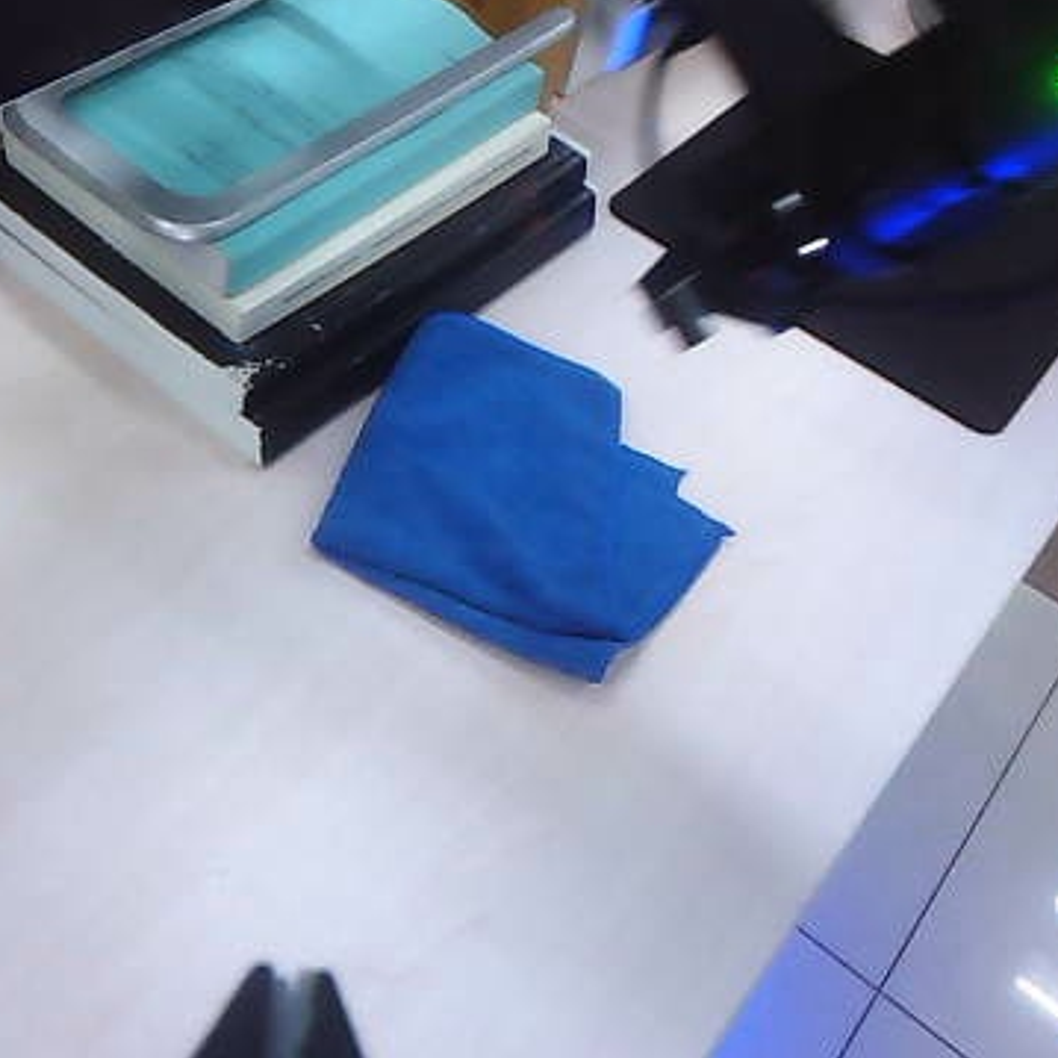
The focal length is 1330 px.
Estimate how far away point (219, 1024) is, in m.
0.495
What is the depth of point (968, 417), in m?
0.770
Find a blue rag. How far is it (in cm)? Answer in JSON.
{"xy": [496, 505], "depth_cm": 66.0}
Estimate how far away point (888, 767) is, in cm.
61.1
